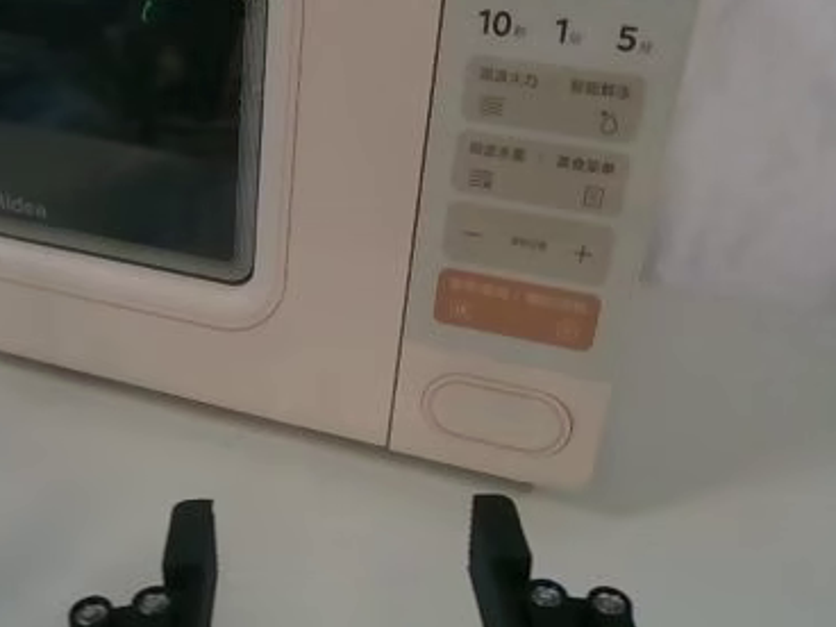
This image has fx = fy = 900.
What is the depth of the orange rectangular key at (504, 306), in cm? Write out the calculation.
True size ~ 5.9 cm
Opposite edges: (436, 292), (596, 325)
Size in the image = sqrt((596 - 436)**2 + (325 - 292)**2) = 163 px
Depth = focal length * true size / size in the image = 900 * 5.9 / 163 = 32.6 cm
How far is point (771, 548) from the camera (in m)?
0.35
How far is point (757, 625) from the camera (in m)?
0.31
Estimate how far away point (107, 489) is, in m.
0.35
